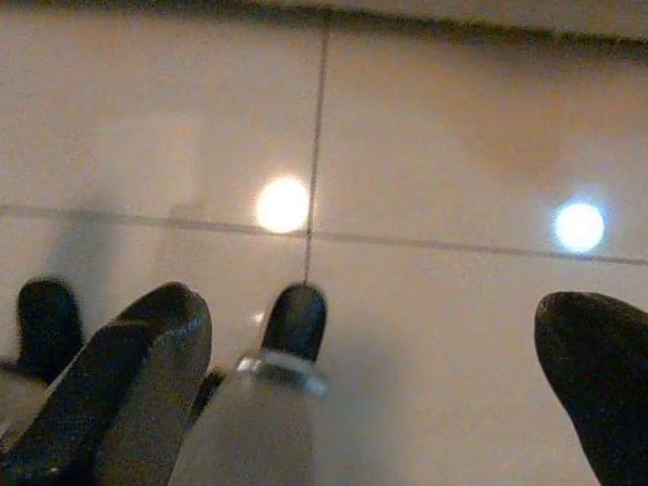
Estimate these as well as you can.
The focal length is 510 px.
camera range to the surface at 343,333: 614 millimetres
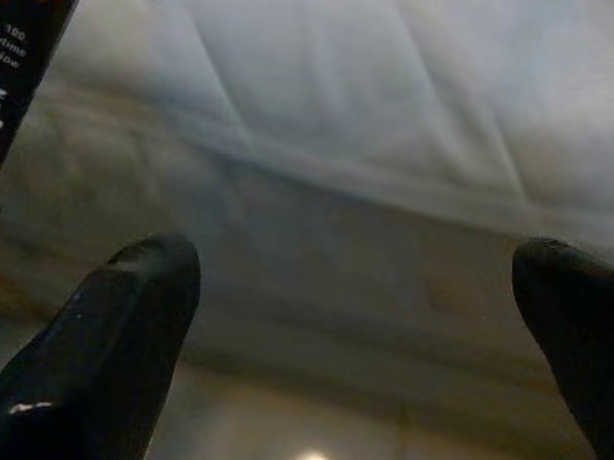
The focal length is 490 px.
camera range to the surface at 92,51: 272 millimetres
